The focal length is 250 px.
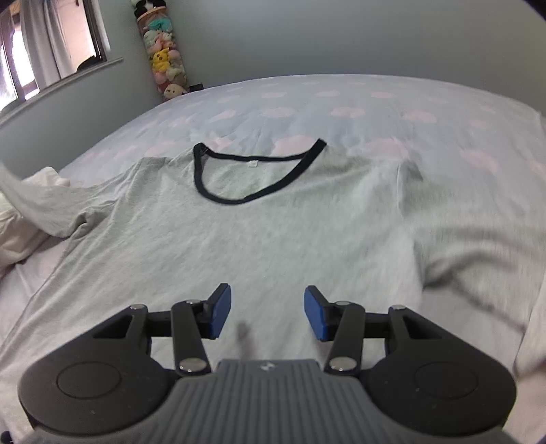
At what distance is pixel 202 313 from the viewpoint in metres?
0.095

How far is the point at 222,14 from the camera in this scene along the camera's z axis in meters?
1.303

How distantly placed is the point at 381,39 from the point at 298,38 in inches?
20.45

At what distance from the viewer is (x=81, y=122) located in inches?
49.72

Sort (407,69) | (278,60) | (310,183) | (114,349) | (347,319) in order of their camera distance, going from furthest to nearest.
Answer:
(278,60)
(407,69)
(310,183)
(347,319)
(114,349)

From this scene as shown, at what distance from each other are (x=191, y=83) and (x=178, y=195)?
6.524ft

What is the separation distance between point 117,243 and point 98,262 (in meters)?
0.033

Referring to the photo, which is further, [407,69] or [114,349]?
[407,69]

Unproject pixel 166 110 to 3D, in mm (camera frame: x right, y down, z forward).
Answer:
(-376, -436, 811)

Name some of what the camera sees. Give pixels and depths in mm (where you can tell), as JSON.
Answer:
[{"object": "bed", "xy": [392, 102], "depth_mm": 454}, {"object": "grey T-shirt", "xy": [259, 239], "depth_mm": 227}, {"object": "window", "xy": [51, 44]}]

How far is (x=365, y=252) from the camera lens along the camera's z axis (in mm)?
194

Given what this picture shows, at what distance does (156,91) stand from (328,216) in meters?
2.161

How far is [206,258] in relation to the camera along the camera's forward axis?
0.726 ft

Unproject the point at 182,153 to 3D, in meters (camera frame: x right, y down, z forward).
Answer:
(-0.149, -0.130, 0.407)

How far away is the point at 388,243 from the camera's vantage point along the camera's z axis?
0.642ft

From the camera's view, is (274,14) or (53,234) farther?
(274,14)

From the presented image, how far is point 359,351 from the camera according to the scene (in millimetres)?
63

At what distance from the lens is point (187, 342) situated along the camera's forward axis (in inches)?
2.64
